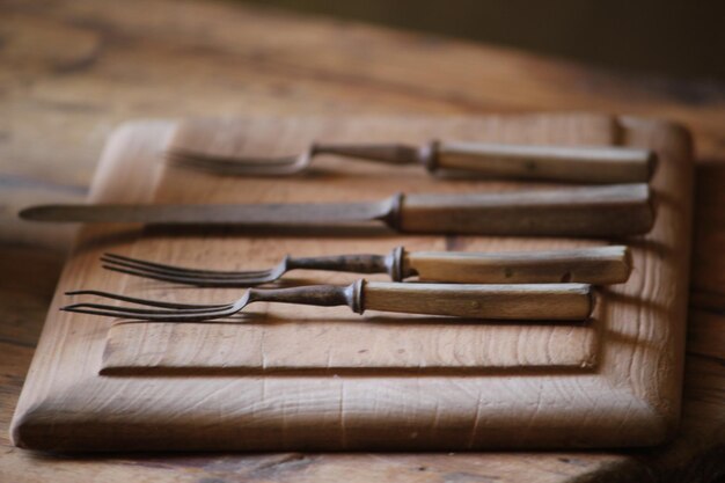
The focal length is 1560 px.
### If you stretched a string from the knife near [409, 211] straight to the metal blade near [214, 214], how long would it be, in inches?
~2.9 in

### How long does the knife measure from end to end, in inches?
~9.2 in

### Guess the length of the metal blade near [214, 214]. In inches, please.
~5.5 in

